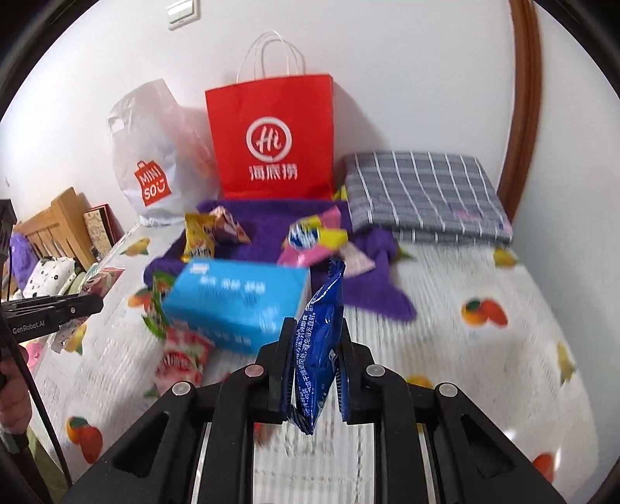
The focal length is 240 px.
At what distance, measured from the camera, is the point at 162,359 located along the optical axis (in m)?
0.201

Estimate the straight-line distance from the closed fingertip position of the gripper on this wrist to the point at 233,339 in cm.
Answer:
13.2

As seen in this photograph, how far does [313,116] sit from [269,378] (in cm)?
39.5

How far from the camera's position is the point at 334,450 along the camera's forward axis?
15.7cm

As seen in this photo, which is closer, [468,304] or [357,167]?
[468,304]

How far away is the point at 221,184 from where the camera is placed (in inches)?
18.86

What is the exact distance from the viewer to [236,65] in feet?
1.162

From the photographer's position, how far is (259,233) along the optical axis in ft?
1.350

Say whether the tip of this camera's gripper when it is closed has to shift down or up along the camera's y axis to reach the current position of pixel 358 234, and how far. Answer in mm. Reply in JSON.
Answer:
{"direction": "up", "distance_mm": 84}

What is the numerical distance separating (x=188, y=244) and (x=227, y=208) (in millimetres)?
157

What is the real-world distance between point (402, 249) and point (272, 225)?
0.231 m

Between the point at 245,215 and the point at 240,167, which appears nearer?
the point at 240,167

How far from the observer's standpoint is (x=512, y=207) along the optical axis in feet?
1.508

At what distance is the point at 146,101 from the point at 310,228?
0.397 m

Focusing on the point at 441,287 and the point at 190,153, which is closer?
the point at 441,287

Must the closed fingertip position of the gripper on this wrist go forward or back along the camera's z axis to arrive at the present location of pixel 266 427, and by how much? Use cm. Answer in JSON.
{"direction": "forward", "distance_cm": 4.5}

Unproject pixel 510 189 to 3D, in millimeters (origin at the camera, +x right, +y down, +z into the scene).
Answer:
(506, -192, 442)

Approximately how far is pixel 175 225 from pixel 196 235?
20.7 centimetres

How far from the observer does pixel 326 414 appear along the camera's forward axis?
186 mm

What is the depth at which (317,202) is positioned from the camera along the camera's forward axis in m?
0.431

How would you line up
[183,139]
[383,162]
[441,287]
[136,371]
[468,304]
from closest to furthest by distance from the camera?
1. [136,371]
2. [468,304]
3. [441,287]
4. [183,139]
5. [383,162]

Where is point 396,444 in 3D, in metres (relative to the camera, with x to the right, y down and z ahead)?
(0.021, 0.046, 0.045)

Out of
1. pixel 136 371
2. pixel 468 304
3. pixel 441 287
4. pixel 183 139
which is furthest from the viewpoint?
pixel 183 139

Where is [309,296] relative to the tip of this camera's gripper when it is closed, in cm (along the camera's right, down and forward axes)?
(-0.8, -0.1, 13.2)

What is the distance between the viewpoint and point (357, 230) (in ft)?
1.234

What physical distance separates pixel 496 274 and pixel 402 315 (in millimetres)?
209

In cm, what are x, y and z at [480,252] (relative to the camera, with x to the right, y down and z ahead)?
(29.9, -2.0, 35.6)
